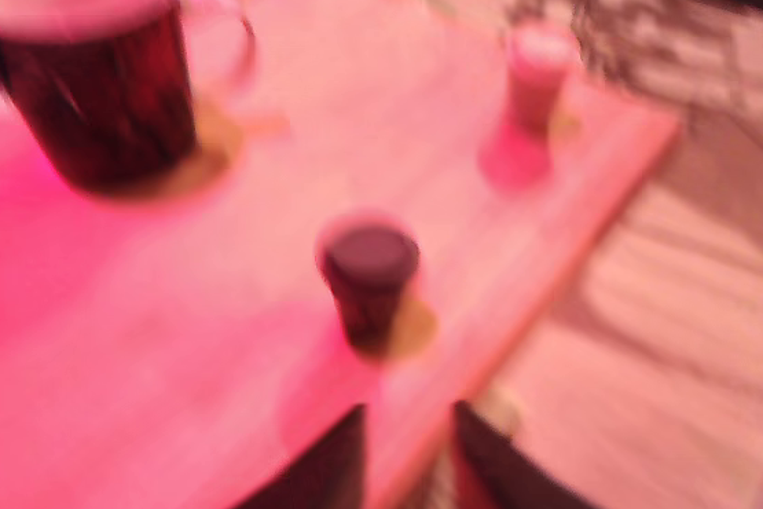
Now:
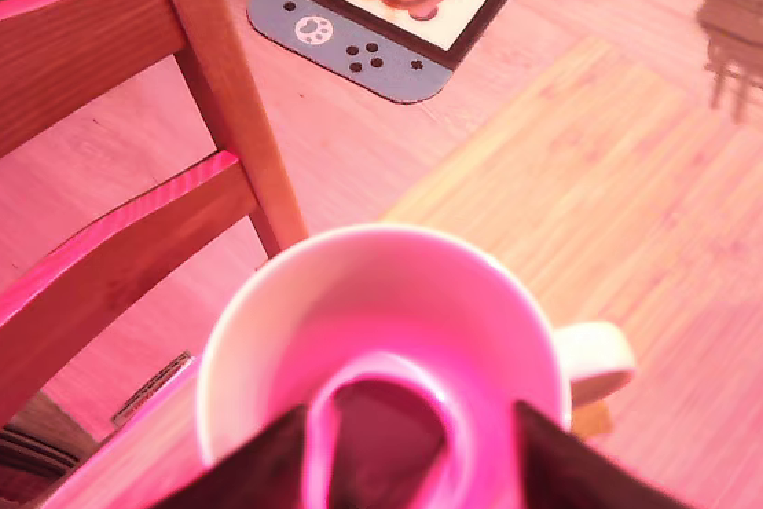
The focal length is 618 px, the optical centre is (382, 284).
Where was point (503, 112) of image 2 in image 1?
[251, 4]
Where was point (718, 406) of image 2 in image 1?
[366, 123]
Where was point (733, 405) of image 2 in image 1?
[376, 122]
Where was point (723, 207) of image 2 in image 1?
[389, 41]
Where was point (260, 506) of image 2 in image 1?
on the gripper
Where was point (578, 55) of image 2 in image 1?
out of view
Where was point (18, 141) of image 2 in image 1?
out of view
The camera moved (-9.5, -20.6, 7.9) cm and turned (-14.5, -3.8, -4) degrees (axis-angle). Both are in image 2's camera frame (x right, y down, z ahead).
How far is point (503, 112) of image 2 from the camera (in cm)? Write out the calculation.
Same point in image 1: (251, 4)
Lens distortion: small
With the camera's turn undone = (251, 4) rotated by (14.5, 3.8, 4) degrees = (304, -218)
Parallax in y = -218 - 112 = -330 px
Pixels from centre = -218 - 284 = -502 px
Depth = (focal length * move down - pixels from centre * move ahead) / parallax = (618 * (-20.6) - (-502) * 7.9) / (-330) = (-12730.8 - (-3965.8)) / (-330) = -8765 / (-330) = 26.6 cm
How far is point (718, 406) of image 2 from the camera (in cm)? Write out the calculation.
Same point in image 1: (366, 123)
Lens distortion: small
With the camera's turn undone = (366, 123) rotated by (14.5, 3.8, 4) degrees = (426, -60)
Parallax in y = -60 - 406 = -466 px
Pixels from centre = -60 - 284 = -344 px
Depth = (focal length * move down - pixels from centre * move ahead) / parallax = (618 * (-20.6) - (-344) * 7.9) / (-466) = (-12730.8 - (-2717.6)) / (-466) = -10013.2 / (-466) = 21.5 cm
